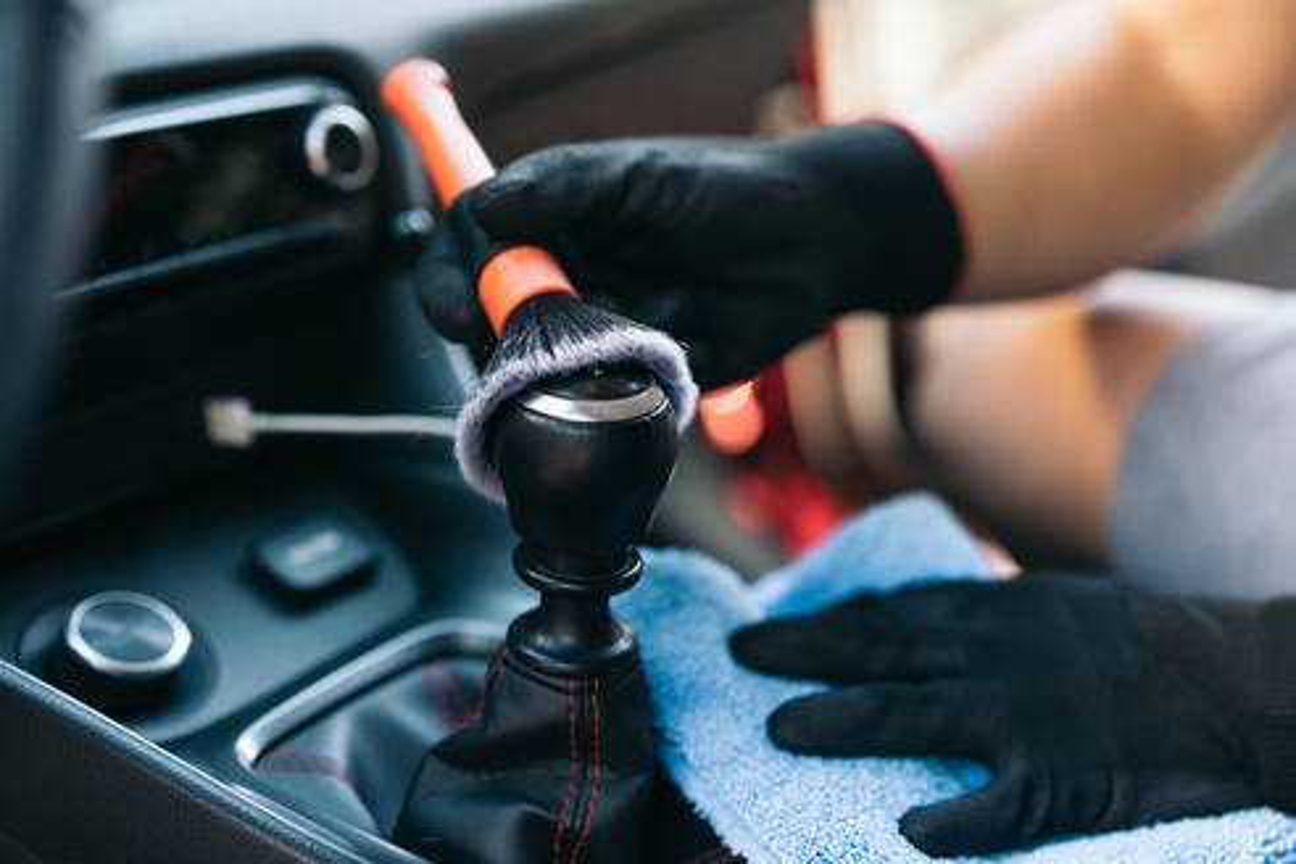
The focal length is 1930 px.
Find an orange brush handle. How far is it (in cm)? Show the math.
Pixel: (462, 175)
Edge pixels: (401, 64), (528, 298)
Apparent size = √((528 − 401)² + (298 − 64)²) = 266 px
Physical size ≈ 8.6 cm
Distance = focal length × physical size / apparent size = 1930 × 8.6 / 266 = 62.4 cm
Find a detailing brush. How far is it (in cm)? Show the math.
Pixel: (520, 288)
Edge pixels: (399, 67), (683, 425)
Apparent size = √((683 − 399)² + (425 − 67)²) = 457 px
Physical size ≈ 12.9 cm
Distance = focal length × physical size / apparent size = 1930 × 12.9 / 457 = 54.5 cm
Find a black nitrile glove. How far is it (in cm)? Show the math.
Pixel: (715, 238)
Edge pixels: (430, 248), (957, 227)
Apparent size = √((957 − 430)² + (248 − 227)²) = 527 px
Physical size ≈ 19.3 cm
Distance = focal length × physical size / apparent size = 1930 × 19.3 / 527 = 70.7 cm
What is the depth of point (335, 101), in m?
0.723
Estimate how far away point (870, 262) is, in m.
0.777
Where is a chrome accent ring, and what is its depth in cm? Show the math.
Pixel: (596, 406)
Edge pixels: (522, 406), (665, 401)
Apparent size = √((665 − 522)² + (406 − 401)²) = 143 px
Physical size ≈ 3.7 cm
Distance = focal length × physical size / apparent size = 1930 × 3.7 / 143 = 49.9 cm
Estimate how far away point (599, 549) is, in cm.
53.4
